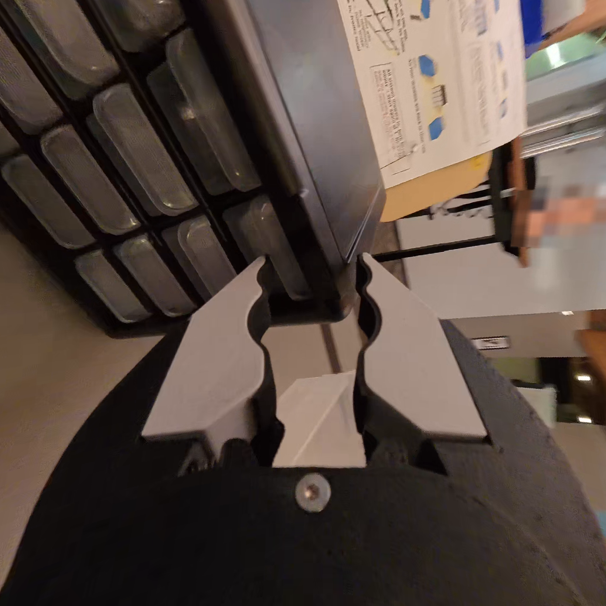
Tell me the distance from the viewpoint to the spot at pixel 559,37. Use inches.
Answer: around 71.1 in
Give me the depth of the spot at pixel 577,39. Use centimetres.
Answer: around 269.5 cm
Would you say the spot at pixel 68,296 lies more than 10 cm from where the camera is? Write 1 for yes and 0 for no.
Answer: 1
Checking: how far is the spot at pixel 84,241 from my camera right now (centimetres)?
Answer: around 18.4 cm
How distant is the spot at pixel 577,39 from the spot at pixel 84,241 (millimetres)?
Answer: around 4620 mm
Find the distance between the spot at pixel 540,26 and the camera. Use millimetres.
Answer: around 1093 mm
